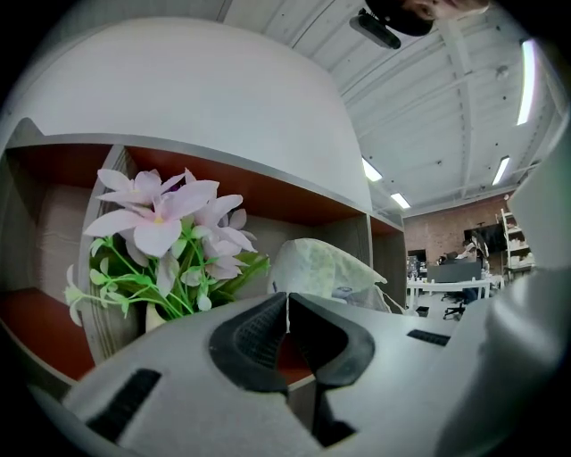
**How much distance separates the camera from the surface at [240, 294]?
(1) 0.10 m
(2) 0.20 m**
2

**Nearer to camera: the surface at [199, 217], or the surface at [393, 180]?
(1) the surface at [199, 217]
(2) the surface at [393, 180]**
1

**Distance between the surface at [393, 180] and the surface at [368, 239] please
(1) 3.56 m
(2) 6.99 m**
1

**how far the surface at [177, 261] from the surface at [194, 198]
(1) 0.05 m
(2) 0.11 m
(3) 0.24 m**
1

